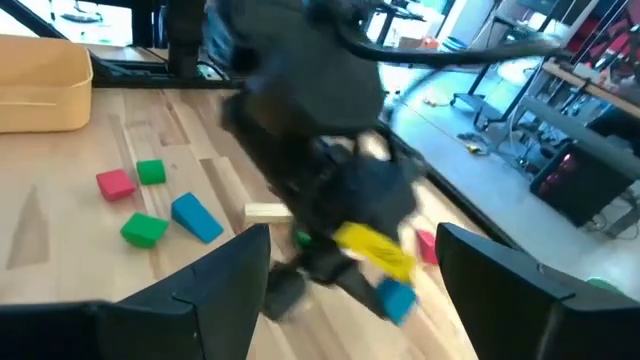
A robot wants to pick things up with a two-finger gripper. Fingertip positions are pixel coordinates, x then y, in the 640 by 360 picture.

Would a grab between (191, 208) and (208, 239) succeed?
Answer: No

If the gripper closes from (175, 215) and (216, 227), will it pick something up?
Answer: No

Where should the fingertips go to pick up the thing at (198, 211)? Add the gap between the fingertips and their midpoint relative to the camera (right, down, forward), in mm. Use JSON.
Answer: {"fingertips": [[179, 232], [211, 210]], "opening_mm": 52, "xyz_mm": [-160, 50, 402]}

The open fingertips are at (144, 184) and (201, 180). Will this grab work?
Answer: No

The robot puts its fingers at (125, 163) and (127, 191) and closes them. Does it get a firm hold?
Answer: No

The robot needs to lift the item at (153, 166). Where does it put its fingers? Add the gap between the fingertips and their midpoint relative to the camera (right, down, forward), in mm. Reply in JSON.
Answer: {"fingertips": [[128, 176], [172, 174]], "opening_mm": 53, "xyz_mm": [-236, -7, 438]}

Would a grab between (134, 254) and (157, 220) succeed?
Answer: Yes

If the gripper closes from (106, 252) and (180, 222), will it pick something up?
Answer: No

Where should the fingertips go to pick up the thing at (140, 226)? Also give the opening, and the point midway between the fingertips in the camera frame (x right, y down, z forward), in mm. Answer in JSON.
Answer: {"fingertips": [[122, 216], [171, 256]], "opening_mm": 82, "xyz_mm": [-203, 62, 366]}

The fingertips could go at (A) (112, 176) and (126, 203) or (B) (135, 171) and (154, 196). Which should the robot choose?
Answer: A

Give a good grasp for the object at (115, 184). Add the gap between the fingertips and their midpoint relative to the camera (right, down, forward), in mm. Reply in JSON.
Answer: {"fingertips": [[93, 173], [138, 209]], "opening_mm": 84, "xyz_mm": [-260, 12, 400]}

